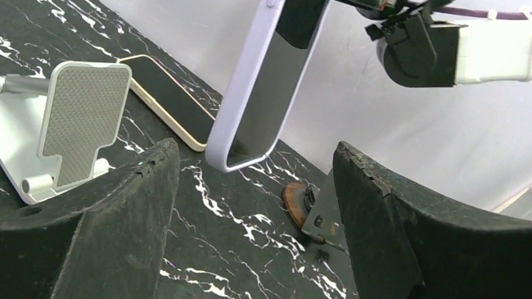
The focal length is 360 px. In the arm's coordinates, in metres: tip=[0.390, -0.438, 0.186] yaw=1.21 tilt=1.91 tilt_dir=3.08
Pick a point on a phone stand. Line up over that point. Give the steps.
Phone stand: at (46, 120)
Spot straight below the gripper: below the image
Gap right in the image ≈ -0.087 m
Gap up in the image ≈ 0.070 m
Image right, in the arm's axes = (cos(yaw), sin(yaw)) = (cos(1.21), sin(1.21)) = (0.353, 0.936)
Image up, in the arm's axes = (-sin(yaw), cos(yaw)) = (-0.936, 0.353)
Move = gap right × image right + gap up × image up = -0.087 × (0.353, 0.936) + 0.070 × (-0.936, 0.353) = (-0.096, -0.057) m
New position = tip + move = (0.390, -0.438) + (-0.096, -0.057) = (0.294, -0.495) m
Length of the move = √((-0.096)² + (-0.057)²) = 0.112 m
Lined up already (within 0.02 m)? 0.112 ≥ 0.02, so no
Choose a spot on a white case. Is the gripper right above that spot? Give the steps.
White case: at (265, 32)
Spot straight below the gripper: below the image
Gap right in the image ≈ -0.024 m
Gap up in the image ≈ 0.026 m
Image right, in the arm's axes = (cos(yaw), sin(yaw)) = (cos(1.21), sin(1.21)) = (0.353, 0.936)
Image up, in the arm's axes = (-sin(yaw), cos(yaw)) = (-0.936, 0.353)
Move = gap right × image right + gap up × image up = -0.024 × (0.353, 0.936) + 0.026 × (-0.936, 0.353) = (-0.033, -0.013) m
New position = tip + move = (0.390, -0.438) + (-0.033, -0.013) = (0.357, -0.451) m
Length of the move = √((-0.033)² + (-0.013)²) = 0.035 m
Lined up (within 0.02 m)? 0.035 ≥ 0.02, so no
